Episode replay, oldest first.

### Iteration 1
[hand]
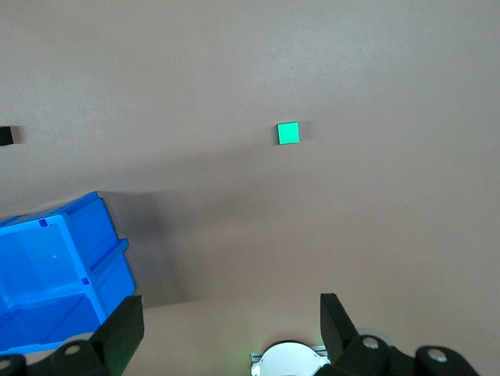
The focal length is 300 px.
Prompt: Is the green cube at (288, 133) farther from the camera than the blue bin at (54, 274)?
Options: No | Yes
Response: No


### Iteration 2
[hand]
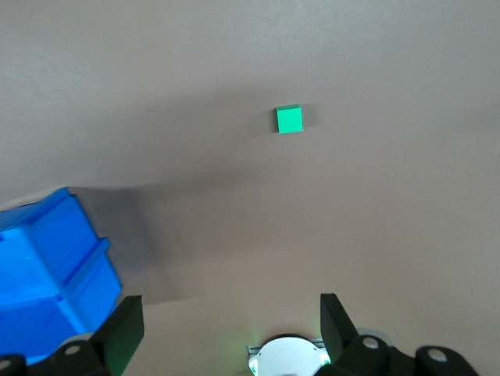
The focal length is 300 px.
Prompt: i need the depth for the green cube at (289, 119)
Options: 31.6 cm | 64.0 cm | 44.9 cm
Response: 44.9 cm

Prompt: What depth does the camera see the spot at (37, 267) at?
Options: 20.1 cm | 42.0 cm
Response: 42.0 cm

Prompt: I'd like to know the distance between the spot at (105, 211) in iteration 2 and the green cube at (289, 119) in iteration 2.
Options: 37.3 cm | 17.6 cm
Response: 37.3 cm

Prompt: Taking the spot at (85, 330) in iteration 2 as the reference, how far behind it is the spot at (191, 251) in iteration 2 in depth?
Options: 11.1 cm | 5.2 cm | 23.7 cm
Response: 11.1 cm


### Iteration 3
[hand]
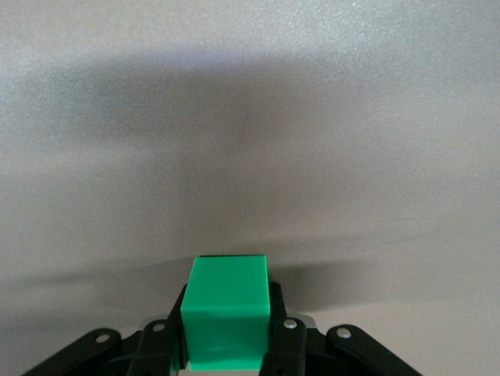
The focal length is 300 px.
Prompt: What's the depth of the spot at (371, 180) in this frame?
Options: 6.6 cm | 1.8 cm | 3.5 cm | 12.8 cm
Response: 12.8 cm

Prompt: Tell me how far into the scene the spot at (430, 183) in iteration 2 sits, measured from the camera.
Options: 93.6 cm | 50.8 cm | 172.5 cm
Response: 50.8 cm

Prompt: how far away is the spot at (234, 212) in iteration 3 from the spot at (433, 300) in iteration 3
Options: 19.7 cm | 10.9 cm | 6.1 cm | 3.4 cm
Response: 10.9 cm


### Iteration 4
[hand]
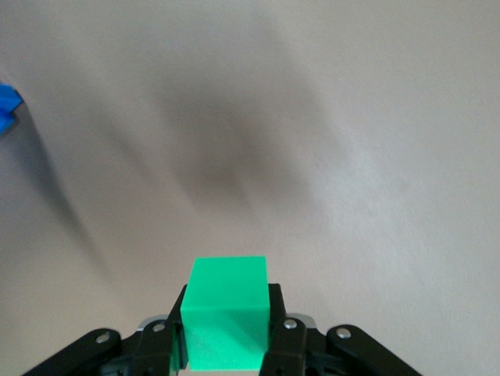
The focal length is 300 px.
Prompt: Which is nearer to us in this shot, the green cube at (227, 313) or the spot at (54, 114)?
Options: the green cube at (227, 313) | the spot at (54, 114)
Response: the green cube at (227, 313)


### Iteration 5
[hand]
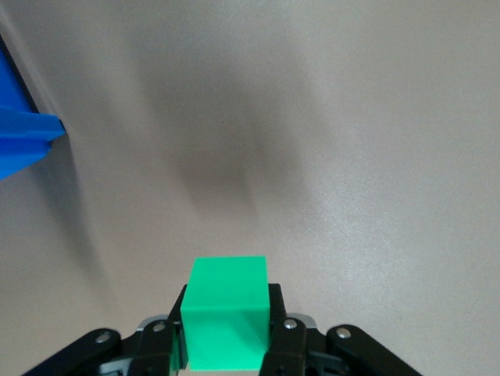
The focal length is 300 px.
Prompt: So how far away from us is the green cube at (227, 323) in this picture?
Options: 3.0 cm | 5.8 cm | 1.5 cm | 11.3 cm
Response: 11.3 cm

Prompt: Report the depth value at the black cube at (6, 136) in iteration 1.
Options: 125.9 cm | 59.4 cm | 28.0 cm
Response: 59.4 cm

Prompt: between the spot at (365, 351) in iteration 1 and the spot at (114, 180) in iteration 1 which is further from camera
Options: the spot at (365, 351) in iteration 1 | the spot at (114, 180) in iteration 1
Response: the spot at (114, 180) in iteration 1

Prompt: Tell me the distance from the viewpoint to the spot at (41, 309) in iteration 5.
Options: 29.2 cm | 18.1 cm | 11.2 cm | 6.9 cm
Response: 29.2 cm

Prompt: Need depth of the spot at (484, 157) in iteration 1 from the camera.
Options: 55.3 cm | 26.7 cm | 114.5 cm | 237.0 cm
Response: 55.3 cm

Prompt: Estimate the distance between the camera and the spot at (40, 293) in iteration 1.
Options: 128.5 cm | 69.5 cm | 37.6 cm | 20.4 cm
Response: 69.5 cm

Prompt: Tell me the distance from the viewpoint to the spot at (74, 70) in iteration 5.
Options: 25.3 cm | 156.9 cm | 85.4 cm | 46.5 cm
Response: 25.3 cm

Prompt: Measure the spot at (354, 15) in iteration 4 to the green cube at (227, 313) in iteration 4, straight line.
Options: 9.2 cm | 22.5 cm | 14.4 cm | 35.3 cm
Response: 22.5 cm

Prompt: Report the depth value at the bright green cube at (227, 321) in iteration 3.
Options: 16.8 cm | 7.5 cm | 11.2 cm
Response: 11.2 cm

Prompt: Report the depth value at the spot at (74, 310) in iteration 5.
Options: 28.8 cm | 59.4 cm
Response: 28.8 cm

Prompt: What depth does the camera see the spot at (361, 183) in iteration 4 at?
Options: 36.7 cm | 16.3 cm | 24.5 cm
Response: 24.5 cm

